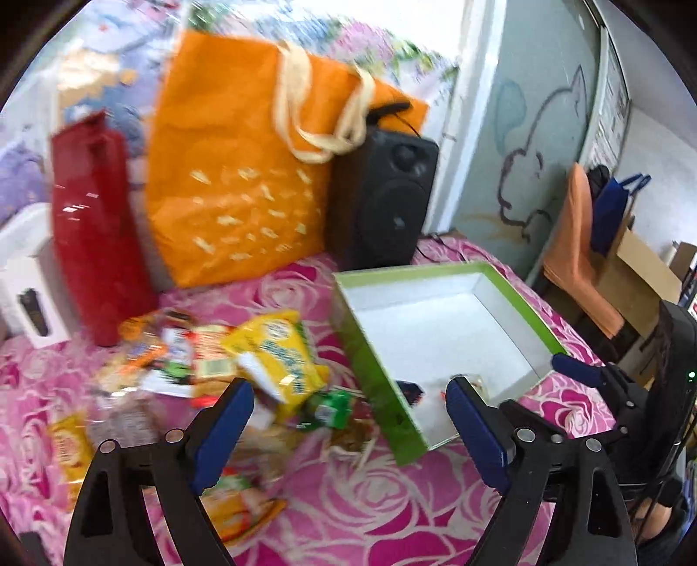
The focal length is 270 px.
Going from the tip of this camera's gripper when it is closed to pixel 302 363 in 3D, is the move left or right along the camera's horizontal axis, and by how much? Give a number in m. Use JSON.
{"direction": "left", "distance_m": 0.044}

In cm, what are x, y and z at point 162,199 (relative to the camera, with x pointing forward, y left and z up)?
(22.8, 20.9, 11.8)

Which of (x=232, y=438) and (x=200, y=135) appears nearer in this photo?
(x=232, y=438)

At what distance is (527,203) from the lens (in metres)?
0.74

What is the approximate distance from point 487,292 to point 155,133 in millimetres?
513

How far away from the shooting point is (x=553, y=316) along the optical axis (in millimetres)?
447

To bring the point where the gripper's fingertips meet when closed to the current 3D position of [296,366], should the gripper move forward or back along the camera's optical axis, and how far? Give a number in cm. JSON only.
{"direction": "forward", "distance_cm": 10.6}

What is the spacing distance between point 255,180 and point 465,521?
447 millimetres

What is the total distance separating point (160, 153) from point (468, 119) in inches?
21.21

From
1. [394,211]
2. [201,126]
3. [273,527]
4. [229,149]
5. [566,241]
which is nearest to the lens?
[273,527]

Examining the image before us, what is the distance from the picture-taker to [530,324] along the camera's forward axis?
1.128ft

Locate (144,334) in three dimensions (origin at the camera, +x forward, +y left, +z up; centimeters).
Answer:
(23.3, 22.7, -3.1)

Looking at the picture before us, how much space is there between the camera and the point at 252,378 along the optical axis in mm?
227

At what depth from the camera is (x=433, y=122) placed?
0.41m

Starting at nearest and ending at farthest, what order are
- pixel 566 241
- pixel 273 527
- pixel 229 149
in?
pixel 273 527 → pixel 229 149 → pixel 566 241

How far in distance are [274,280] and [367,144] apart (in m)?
0.23

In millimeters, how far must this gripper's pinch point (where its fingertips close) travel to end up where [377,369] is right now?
109

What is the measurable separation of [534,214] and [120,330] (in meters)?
1.20

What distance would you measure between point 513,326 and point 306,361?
1.091 feet

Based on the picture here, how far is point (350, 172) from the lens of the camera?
31.5cm

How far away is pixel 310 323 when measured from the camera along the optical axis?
1.116 feet

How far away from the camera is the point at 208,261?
303 mm

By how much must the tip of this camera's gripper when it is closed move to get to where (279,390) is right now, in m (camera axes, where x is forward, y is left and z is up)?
(0.093, 0.061, -0.040)

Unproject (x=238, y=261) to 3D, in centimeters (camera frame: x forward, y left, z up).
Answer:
(33.8, 15.0, 6.1)

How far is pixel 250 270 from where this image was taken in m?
0.36

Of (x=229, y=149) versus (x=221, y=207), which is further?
(x=221, y=207)

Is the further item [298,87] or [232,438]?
[298,87]
